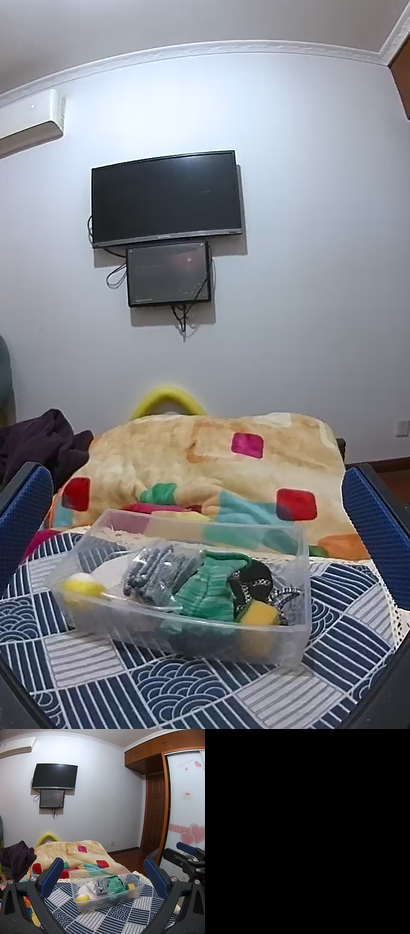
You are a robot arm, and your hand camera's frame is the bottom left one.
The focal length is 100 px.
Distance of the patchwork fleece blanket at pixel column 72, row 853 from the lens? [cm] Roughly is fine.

Roughly 76 centimetres from the viewpoint.

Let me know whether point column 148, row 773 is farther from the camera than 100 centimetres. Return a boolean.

true

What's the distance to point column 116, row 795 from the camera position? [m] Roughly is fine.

1.84 metres, roughly.

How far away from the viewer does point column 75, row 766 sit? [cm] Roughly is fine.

Estimated at 128 centimetres.

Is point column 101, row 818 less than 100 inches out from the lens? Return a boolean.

true

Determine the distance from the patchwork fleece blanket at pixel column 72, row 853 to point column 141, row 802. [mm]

Just about 2122 millimetres.

